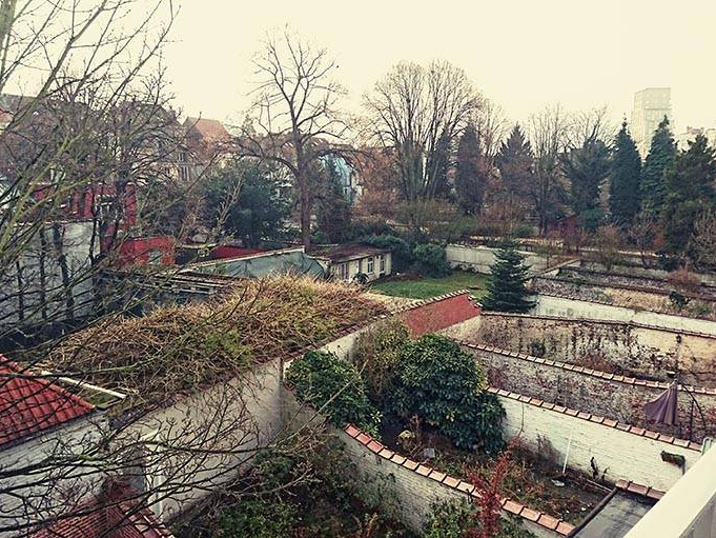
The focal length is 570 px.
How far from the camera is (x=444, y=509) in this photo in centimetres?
709

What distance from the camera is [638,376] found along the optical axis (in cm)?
1302

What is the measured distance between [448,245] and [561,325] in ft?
53.0

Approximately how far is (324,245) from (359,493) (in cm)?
2225

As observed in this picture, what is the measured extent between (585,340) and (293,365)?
7.71 metres

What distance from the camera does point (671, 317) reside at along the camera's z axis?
15.2 metres

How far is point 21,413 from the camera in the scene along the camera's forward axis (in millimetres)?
5761

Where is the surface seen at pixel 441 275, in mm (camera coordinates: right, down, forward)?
(4080, 309, 28226)

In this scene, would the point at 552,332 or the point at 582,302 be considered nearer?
the point at 552,332

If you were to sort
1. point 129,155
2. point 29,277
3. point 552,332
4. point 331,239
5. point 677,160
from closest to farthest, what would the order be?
point 29,277, point 129,155, point 552,332, point 677,160, point 331,239

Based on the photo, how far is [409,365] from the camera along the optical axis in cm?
1051

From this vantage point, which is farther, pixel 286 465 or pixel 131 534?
pixel 286 465

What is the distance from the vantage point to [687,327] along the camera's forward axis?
14893 mm

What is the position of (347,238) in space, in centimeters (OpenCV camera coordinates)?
(-58, -164, 3058)

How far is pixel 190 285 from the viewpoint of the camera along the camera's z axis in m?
13.2

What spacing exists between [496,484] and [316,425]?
3.12 meters

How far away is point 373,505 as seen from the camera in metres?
7.90

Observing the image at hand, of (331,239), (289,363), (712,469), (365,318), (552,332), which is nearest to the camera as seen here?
(712,469)

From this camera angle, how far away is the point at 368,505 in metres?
7.95

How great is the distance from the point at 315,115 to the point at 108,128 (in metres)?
22.7

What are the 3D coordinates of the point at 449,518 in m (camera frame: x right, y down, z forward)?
(1.10, 3.01, 6.93)

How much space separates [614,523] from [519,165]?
33.9 metres

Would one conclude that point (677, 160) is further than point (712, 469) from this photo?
Yes
